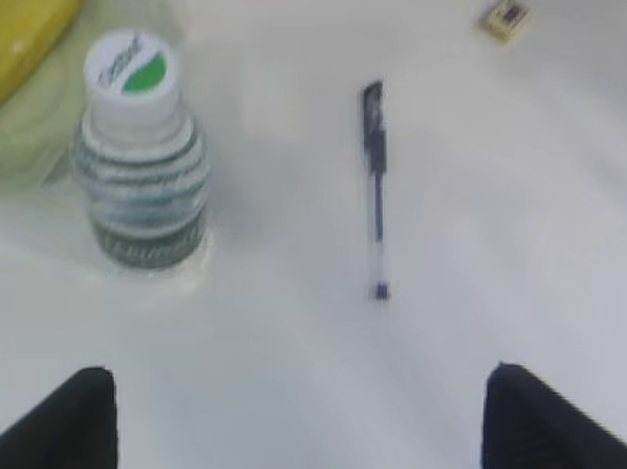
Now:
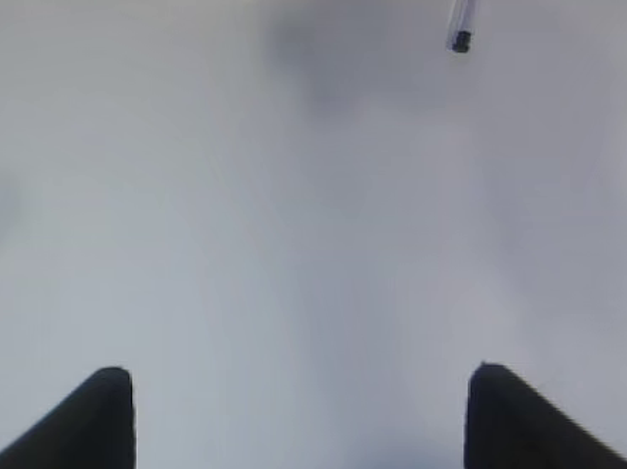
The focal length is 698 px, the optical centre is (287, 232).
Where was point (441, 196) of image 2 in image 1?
[399, 437]
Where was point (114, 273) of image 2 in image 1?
out of view
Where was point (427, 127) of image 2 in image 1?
[370, 374]
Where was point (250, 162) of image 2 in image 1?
[215, 445]
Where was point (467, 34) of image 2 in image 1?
[385, 285]
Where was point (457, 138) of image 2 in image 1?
[399, 378]
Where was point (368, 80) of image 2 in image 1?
[308, 343]
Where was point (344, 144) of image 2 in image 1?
[299, 407]
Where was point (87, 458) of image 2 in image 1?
on the gripper
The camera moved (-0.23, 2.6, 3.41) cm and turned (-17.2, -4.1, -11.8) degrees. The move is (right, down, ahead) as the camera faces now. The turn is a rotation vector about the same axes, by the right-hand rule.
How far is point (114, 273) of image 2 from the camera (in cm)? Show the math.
Same point in image 1: out of view, so can't triangulate
Depth by eye ≈ 33.7 cm
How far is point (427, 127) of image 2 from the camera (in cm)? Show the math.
Same point in image 1: (370, 374)
Lens distortion: small
Without the rotation = (370, 374) rotated by (17.2, 4.1, 11.8) degrees = (410, 183)
Shift in y = 183 − 127 = 56 px
Pixels from centre = 183 − 232 = -49 px
Depth = (focal length × move down − pixels from centre × move ahead) / shift = (698 × 2.6 − (-49) × 3.41) / 56 = (1814.8 − (-167.09)) / 56 = 1981.89 / 56 = 35.4 cm
